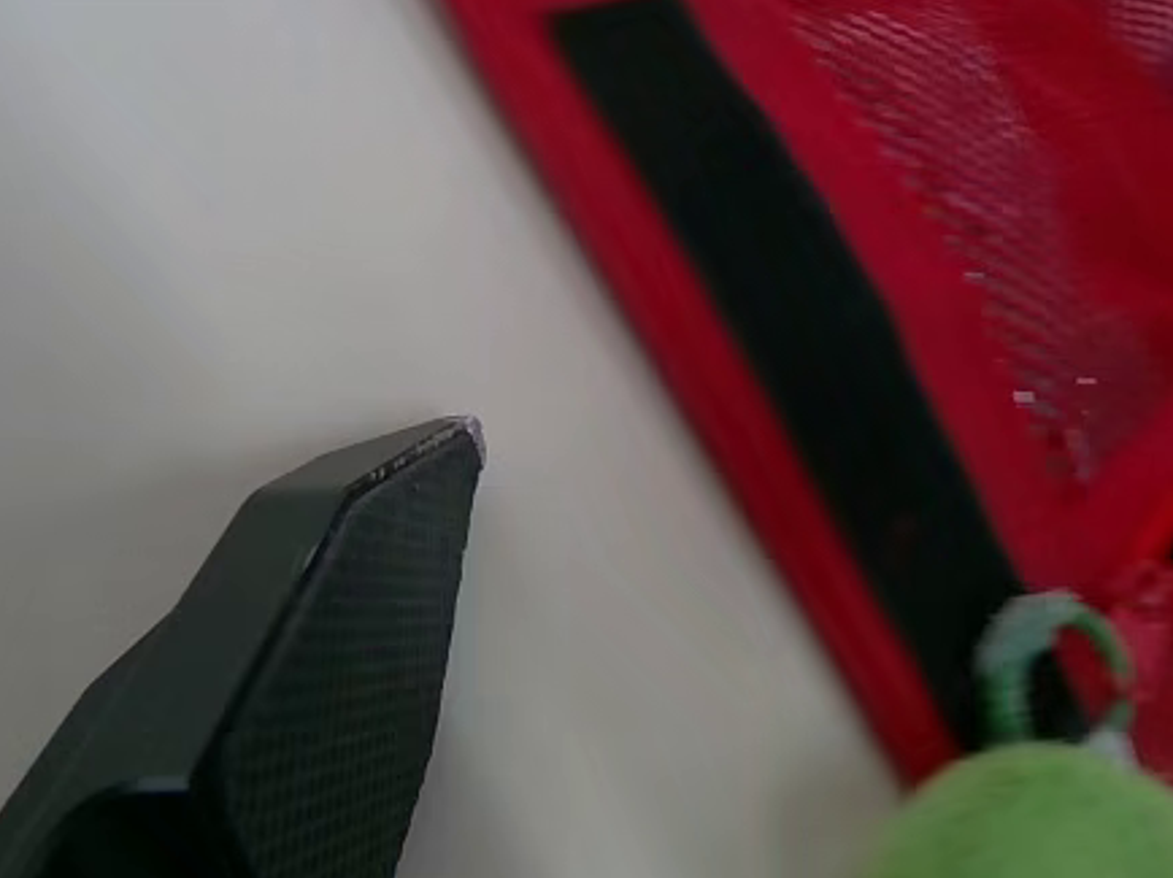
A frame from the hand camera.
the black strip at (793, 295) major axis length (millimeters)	85
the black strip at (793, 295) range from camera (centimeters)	12.2
